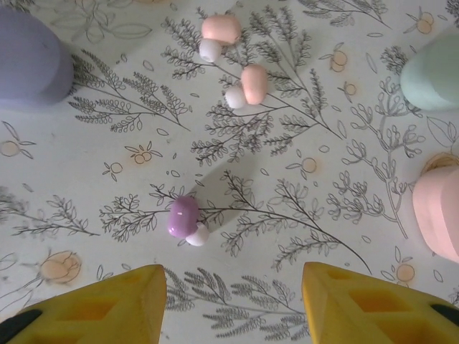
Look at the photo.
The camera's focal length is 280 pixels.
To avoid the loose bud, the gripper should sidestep right.
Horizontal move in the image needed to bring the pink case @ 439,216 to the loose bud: left.
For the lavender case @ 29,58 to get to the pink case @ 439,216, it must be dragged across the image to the right.
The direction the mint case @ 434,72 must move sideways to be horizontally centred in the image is left.
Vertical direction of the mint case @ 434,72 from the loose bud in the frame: up
